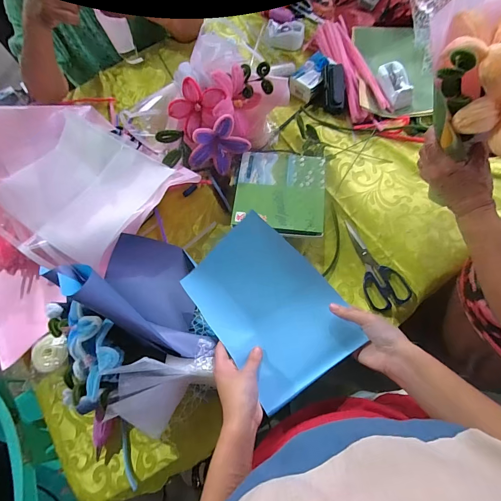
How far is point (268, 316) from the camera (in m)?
0.457
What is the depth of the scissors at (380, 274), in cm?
59.1
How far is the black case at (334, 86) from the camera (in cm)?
72.4
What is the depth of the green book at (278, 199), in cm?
61.4
